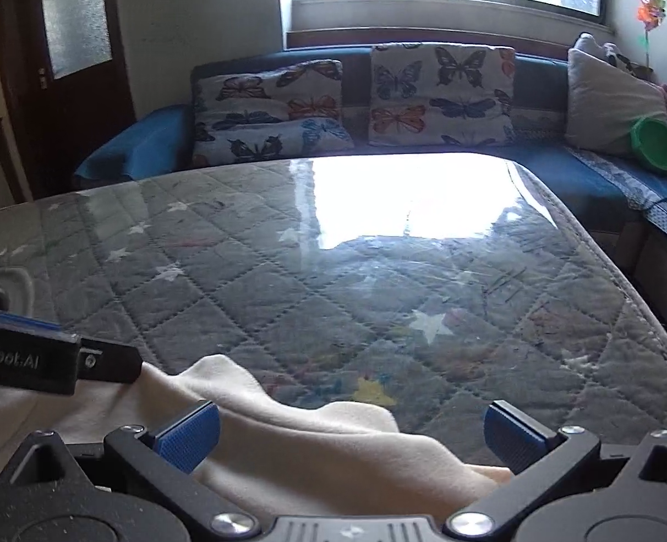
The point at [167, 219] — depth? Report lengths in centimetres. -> 37.4 centimetres
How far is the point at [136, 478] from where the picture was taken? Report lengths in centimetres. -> 6.7 centimetres
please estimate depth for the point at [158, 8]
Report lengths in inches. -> 58.7 inches
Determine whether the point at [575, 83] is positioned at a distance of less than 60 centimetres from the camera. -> no
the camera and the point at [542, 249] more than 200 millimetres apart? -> yes
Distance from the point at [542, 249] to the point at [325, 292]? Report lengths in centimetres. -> 17.4 centimetres
